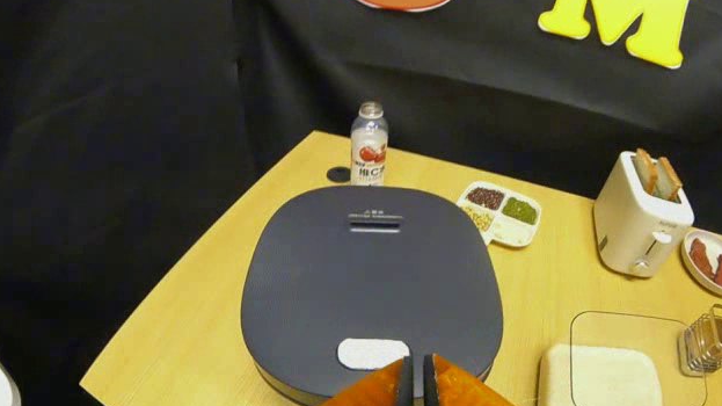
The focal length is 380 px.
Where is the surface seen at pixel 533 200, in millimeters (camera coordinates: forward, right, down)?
(647, 326, -6)

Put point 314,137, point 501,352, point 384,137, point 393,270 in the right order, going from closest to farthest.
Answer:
point 393,270
point 501,352
point 384,137
point 314,137

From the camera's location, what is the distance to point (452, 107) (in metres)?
0.777

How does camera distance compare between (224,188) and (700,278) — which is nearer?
(700,278)

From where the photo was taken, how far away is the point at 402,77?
773mm

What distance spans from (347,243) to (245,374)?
233mm

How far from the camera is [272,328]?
0.241m

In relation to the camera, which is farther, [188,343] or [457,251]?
[188,343]

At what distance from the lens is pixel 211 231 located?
57.0cm

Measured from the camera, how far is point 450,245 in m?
0.309

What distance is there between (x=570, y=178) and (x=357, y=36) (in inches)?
24.65

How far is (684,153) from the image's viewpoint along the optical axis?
60.6 cm

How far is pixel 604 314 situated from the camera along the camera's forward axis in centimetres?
37.7

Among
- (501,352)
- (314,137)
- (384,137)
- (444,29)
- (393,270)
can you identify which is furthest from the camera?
(314,137)

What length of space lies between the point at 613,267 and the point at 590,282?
5.8 cm

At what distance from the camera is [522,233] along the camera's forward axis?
574 mm

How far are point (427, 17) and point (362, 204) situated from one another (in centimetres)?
56.4

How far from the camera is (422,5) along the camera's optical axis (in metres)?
0.669

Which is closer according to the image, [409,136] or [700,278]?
[700,278]

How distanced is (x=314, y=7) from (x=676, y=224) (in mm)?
856

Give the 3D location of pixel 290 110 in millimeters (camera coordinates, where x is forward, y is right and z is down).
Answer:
(924, -190, -267)

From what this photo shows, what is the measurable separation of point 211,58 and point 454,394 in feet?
2.950

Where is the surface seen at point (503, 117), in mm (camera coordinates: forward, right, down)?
(752, 308, -217)
